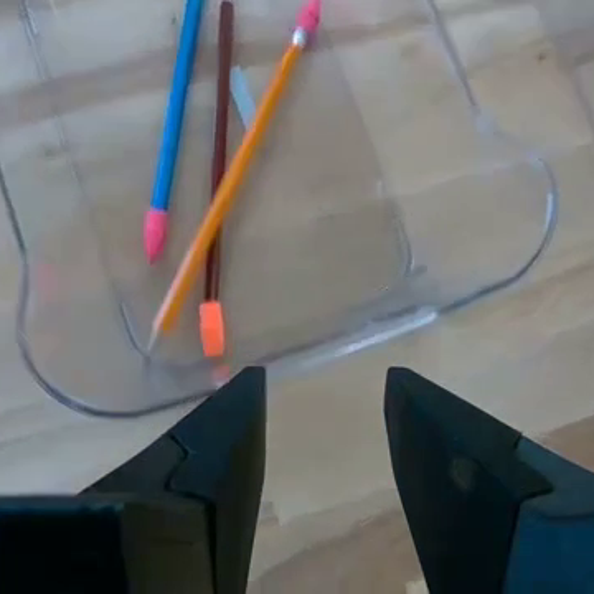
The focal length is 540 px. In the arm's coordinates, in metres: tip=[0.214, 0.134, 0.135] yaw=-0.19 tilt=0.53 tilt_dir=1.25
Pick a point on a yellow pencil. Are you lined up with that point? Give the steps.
Yellow pencil: pixel (225, 197)
Going straight down, the gripper lands at: (284, 394)
Error right in the image ≈ -0.029 m
Error up in the image ≈ 0.095 m
Image right, in the arm's axes = (cos(yaw), sin(yaw)) = (cos(-0.19), sin(-0.19)) = (0.982, -0.189)
Image up, in the arm's axes = (-sin(yaw), cos(yaw)) = (0.189, 0.982)
Move = error right × image right + error up × image up = -0.029 × (0.982, -0.189) + 0.095 × (0.189, 0.982) = (-0.011, 0.099) m
Target = tip + move = (0.214, 0.134) + (-0.011, 0.099) = (0.203, 0.233) m
Length of the move = √((-0.011)² + 0.099²) = 0.100 m
Lined up (within 0.02 m)? 0.100 ≥ 0.02, so no
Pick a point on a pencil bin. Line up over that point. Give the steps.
Pencil bin: pixel (390, 223)
Going straight down, the gripper lands at: (284, 394)
Error right in the image ≈ 0.055 m
Error up in the image ≈ 0.087 m
Image right, in the arm's axes = (cos(yaw), sin(yaw)) = (cos(-0.19), sin(-0.19)) = (0.982, -0.189)
Image up, in the arm's axes = (-sin(yaw), cos(yaw)) = (0.189, 0.982)
Move = error right × image right + error up × image up = 0.055 × (0.982, -0.189) + 0.087 × (0.189, 0.982) = (0.070, 0.075) m
Target = tip + move = (0.214, 0.134) + (0.070, 0.075) = (0.284, 0.209) m
Length of the move = √(0.070² + 0.075²) = 0.103 m
Lined up before the move (within 0.02 m)? 0.103 ≥ 0.02, so no
